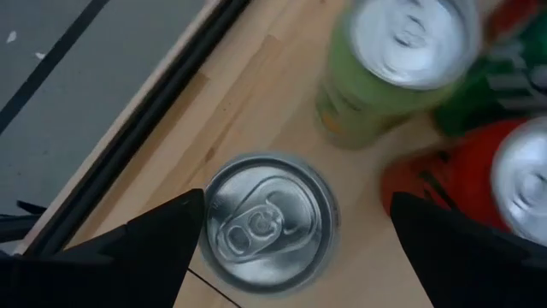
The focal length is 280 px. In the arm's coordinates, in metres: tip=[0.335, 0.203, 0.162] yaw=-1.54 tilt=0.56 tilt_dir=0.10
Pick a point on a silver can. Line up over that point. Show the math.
Silver can: pixel (269, 224)
Going straight down, the gripper lands at: (301, 204)
Gap right in the picture ≈ -0.012 m
Gap up in the picture ≈ -0.008 m
Picture right, in the arm's axes = (cos(yaw), sin(yaw)) = (cos(-1.54), sin(-1.54)) = (0.031, -1.000)
Picture up, in the arm's axes = (-sin(yaw), cos(yaw)) = (1.000, 0.031)
Move = gap right × picture right + gap up × picture up = -0.012 × (0.031, -1.000) + (-0.008) × (1.000, 0.031) = (-0.008, 0.012) m
Target = tip + move = (0.335, 0.203) + (-0.008, 0.012) = (0.327, 0.215) m
Distance to move = √((-0.008)² + 0.012²) = 0.014 m
Lined up already (within 0.02 m)? 0.014 < 0.02, so yes
